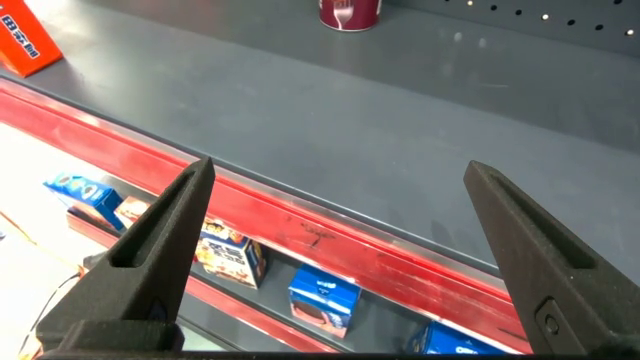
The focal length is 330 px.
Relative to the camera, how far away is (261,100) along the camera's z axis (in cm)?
31.1

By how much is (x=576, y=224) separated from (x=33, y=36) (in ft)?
1.634

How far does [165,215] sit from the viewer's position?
9.4 cm

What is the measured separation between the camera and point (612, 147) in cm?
28.2

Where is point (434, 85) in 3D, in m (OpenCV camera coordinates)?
(0.117, -0.097, 0.328)

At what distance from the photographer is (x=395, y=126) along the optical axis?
292 mm

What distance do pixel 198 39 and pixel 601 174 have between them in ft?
1.390

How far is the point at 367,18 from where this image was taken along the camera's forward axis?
41.1 centimetres

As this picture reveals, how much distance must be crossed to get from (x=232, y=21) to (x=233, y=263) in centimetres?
42.2

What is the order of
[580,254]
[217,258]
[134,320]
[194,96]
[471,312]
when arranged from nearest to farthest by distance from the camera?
[134,320]
[580,254]
[471,312]
[194,96]
[217,258]

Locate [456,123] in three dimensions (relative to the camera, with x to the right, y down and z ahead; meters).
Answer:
(0.125, -0.053, 0.296)

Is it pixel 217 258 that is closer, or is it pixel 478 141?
pixel 478 141

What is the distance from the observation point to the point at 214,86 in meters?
0.324

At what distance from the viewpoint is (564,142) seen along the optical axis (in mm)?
284

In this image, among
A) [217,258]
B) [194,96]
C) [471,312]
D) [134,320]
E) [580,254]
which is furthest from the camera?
[217,258]

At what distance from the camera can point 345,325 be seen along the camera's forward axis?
23.64 inches

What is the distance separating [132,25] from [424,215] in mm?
409

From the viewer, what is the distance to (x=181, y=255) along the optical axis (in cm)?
9.3

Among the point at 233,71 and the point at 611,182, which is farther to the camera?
the point at 233,71

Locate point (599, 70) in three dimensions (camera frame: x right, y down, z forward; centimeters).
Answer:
(29.6, -11.8, 34.1)

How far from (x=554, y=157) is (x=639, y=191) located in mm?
62

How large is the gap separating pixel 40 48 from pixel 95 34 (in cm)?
7.6

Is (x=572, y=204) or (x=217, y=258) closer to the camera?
(x=572, y=204)
